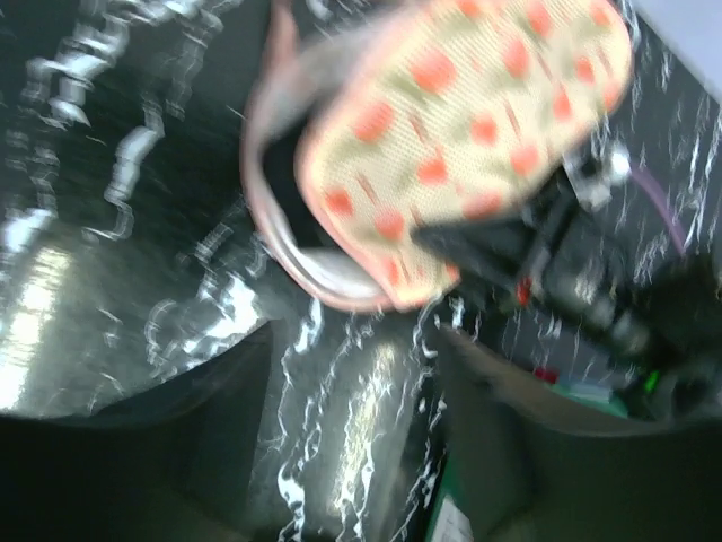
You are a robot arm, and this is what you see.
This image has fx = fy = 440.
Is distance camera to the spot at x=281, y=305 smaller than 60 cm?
Yes.
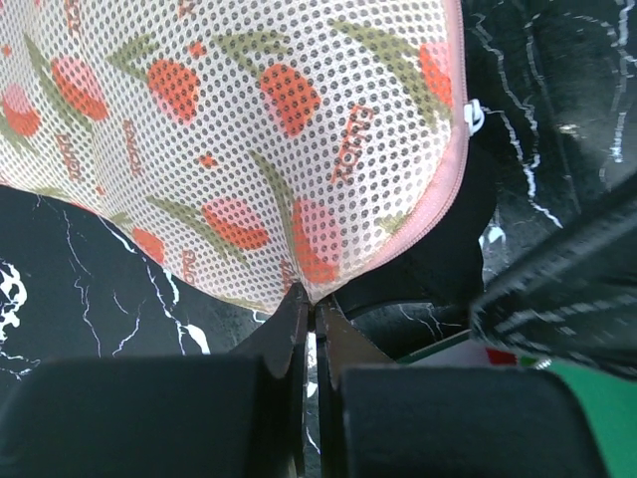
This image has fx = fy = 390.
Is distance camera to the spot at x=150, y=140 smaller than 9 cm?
No.
